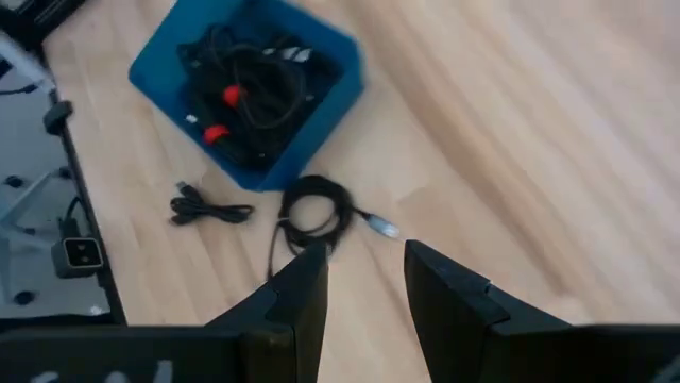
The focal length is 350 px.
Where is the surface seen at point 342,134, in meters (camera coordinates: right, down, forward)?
(0.006, -0.070, 0.401)

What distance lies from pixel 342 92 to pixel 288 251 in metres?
0.186

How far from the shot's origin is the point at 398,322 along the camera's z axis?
0.349m

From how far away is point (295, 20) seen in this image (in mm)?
394

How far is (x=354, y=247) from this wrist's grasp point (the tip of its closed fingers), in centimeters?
26.9

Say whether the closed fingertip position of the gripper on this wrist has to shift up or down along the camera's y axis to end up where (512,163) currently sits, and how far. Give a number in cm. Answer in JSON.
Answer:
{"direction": "up", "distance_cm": 5.0}

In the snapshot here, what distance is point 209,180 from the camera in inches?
17.63

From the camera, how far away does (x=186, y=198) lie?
0.432 meters

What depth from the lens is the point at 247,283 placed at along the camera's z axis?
0.408m

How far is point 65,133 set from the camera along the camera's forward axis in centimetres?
54.7

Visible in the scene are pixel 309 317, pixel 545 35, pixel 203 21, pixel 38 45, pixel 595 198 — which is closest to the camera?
pixel 309 317

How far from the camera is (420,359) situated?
1.111ft

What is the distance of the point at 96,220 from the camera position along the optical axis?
49.6 cm

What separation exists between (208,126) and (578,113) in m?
0.392

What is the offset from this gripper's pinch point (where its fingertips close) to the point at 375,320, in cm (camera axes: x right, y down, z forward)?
(2.9, 11.2, 24.7)

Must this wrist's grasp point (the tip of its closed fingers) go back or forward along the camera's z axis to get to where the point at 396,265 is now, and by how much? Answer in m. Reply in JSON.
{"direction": "forward", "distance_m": 0.250}

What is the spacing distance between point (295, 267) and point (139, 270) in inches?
18.14

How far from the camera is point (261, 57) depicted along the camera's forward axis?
380 millimetres

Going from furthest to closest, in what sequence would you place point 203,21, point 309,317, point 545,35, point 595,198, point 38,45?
point 38,45 > point 203,21 > point 545,35 > point 595,198 > point 309,317

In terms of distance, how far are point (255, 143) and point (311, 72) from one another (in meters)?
0.104

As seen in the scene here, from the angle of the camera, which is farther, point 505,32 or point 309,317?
point 505,32

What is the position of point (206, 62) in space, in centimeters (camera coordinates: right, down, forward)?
(-15.9, -16.1, 41.6)

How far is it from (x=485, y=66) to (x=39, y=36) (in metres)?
0.733

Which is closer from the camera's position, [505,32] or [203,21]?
[505,32]

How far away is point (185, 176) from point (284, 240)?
0.571 ft

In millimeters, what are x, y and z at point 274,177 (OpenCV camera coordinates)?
(-65, -18, 356)
